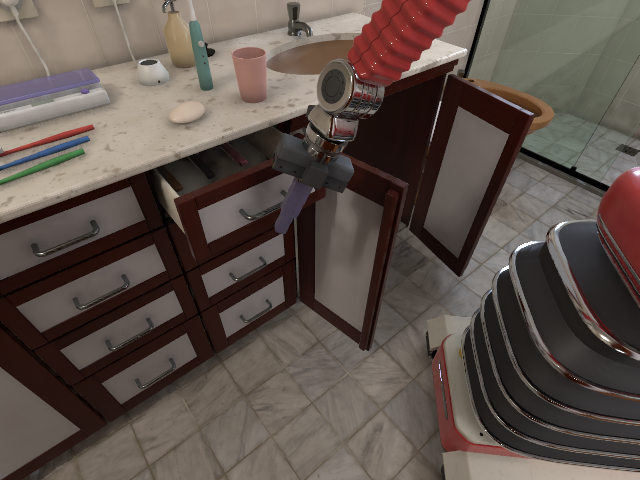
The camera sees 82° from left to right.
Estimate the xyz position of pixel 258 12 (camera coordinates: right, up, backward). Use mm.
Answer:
(-188, 695, -1133)

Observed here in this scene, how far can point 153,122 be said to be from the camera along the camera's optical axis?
0.753 metres

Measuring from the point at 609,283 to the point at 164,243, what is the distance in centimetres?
84.8

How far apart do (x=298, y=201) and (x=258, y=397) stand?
0.766 m

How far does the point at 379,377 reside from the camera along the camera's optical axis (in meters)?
1.208

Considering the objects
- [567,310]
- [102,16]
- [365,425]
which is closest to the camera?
[567,310]

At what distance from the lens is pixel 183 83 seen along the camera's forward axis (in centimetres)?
88.9

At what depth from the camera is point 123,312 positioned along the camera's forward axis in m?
0.845

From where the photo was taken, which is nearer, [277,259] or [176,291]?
[176,291]

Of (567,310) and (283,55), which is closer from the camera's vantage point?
(567,310)

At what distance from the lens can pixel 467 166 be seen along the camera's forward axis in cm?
120.2

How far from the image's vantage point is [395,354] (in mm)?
1266

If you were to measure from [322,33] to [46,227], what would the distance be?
957 millimetres

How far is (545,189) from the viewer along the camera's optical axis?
1.937 meters

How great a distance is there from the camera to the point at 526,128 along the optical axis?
98.5 centimetres

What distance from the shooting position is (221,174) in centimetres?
87.4

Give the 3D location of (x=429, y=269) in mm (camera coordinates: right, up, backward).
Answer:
(454, -122, -1537)

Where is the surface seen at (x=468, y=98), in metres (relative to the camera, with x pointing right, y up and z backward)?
(0.442, 0.421, -1.104)

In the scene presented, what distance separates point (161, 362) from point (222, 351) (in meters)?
0.254

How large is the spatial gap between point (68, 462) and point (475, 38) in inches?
100.23

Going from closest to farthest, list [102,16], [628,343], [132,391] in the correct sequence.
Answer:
[628,343] → [102,16] → [132,391]

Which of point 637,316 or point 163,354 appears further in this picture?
point 163,354

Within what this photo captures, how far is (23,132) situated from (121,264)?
0.309m
